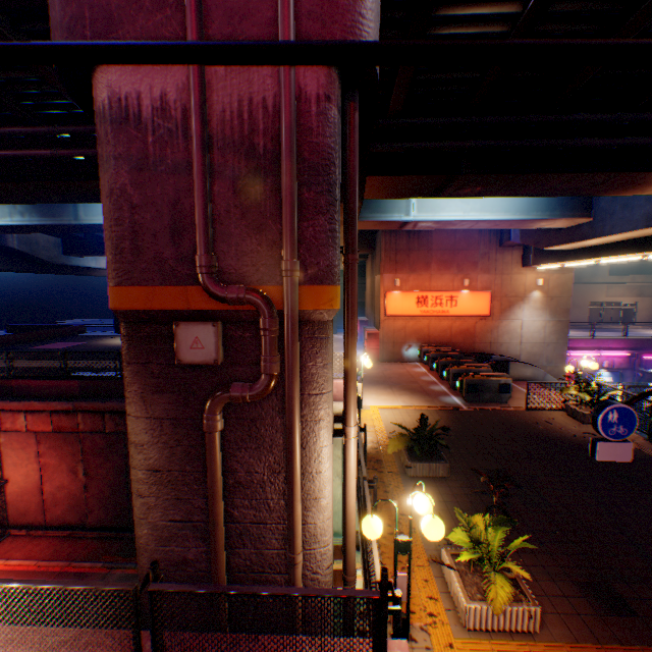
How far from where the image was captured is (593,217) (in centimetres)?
1303

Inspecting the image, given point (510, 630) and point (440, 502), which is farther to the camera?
point (440, 502)

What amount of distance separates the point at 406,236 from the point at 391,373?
28.9ft

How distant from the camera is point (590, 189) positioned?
30.5ft

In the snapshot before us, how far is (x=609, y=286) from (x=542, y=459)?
49.5 metres

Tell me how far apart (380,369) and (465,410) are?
23.4 ft

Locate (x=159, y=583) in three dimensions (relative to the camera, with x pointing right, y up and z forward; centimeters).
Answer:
(-159, -245, 311)

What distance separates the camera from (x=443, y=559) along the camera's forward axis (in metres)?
5.51

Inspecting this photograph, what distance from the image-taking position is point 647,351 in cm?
2514

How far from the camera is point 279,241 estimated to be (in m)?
4.29

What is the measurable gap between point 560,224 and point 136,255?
1666 centimetres

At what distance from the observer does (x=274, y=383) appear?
430 centimetres

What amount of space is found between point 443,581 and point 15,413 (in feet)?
59.7

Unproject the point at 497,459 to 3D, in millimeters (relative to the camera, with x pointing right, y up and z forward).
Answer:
(4908, -3830, 9320)

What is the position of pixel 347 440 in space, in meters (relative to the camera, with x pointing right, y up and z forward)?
(0.34, -1.79, 5.08)

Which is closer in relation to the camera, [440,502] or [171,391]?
[171,391]

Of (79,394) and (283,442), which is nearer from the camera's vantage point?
(283,442)

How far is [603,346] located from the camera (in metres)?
25.4

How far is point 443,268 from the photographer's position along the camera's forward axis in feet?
69.2

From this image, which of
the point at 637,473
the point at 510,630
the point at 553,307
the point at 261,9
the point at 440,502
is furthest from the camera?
the point at 553,307

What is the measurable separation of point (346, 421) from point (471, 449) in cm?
676

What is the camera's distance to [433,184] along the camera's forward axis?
8.80 meters

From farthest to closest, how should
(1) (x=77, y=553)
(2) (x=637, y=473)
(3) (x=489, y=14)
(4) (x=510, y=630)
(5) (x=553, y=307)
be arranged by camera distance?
(5) (x=553, y=307) > (1) (x=77, y=553) > (2) (x=637, y=473) > (3) (x=489, y=14) > (4) (x=510, y=630)
